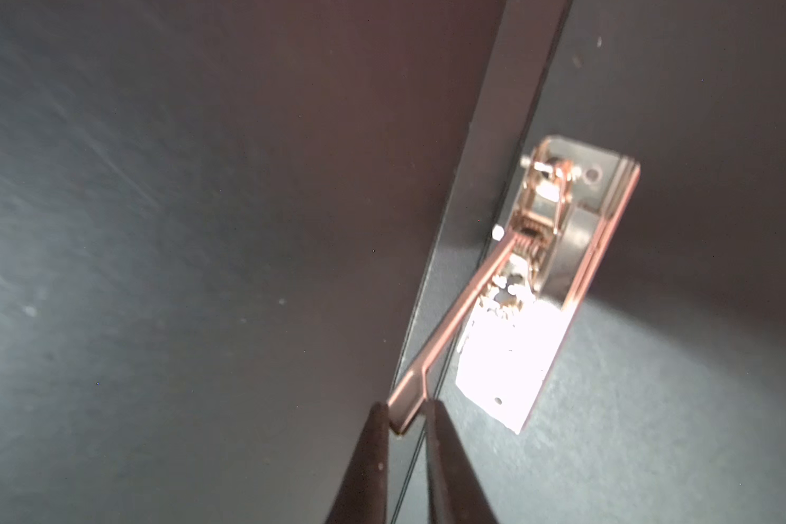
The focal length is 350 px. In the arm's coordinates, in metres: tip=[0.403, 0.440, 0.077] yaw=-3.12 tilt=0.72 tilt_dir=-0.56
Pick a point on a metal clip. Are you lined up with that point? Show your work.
Metal clip: pixel (520, 299)
Going straight down, the gripper lands at: (408, 412)
Gap right in the picture ≈ 0.015 m
Gap up in the picture ≈ 0.021 m
Picture right, in the arm's axes = (cos(yaw), sin(yaw)) = (cos(-3.12), sin(-3.12)) = (-1.000, -0.022)
Picture up, in the arm's axes = (-sin(yaw), cos(yaw)) = (0.022, -1.000)
Move = gap right × picture right + gap up × picture up = 0.015 × (-1.000, -0.022) + 0.021 × (0.022, -1.000) = (-0.015, -0.021) m
New position = tip + move = (0.403, 0.440) + (-0.015, -0.021) = (0.388, 0.419) m
Distance to move = √((-0.015)² + (-0.021)²) = 0.026 m
Lined up (within 0.02 m)? 0.026 ≥ 0.02, so no
